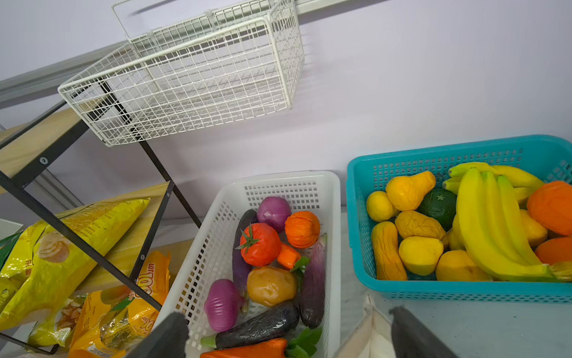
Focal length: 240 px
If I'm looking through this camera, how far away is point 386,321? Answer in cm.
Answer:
16 cm
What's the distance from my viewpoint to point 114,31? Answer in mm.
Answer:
399 mm
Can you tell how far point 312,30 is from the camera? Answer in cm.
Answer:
36 cm
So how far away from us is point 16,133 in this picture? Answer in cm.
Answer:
24 cm
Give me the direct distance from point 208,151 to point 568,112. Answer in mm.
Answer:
647 mm
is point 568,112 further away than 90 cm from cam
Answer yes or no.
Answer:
No
